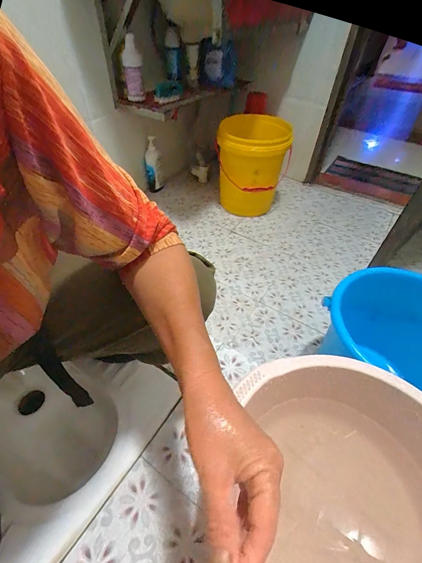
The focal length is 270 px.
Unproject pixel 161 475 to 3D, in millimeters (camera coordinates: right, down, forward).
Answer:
(-93, 365, 511)

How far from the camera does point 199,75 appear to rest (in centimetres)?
121.4

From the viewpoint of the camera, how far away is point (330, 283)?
1.044 m

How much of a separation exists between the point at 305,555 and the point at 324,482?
10.8 cm

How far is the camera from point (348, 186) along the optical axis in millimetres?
1744

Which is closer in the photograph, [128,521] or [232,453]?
[232,453]

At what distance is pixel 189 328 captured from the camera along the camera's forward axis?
0.884 feet

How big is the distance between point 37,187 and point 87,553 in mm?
565

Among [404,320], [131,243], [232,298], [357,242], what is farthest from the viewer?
[357,242]

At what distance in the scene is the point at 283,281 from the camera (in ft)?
3.468

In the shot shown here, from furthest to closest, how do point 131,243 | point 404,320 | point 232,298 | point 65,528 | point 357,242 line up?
point 357,242, point 232,298, point 404,320, point 65,528, point 131,243

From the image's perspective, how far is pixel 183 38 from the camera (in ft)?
3.602

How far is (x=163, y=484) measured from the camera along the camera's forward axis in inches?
19.73

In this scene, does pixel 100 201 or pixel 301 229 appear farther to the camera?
pixel 301 229

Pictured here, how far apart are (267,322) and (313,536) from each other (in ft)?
1.814

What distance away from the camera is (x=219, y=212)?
53.82 inches

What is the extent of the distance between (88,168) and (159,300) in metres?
0.142

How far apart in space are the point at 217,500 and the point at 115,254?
23.2 centimetres

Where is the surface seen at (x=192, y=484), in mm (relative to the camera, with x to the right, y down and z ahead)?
(-34, 377, 503)

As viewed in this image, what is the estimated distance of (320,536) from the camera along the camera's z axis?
43.8 cm

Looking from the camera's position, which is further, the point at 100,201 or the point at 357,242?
the point at 357,242

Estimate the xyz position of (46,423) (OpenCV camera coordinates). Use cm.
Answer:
(-42.6, 36.8, 70.4)

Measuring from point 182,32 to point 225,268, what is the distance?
956 mm
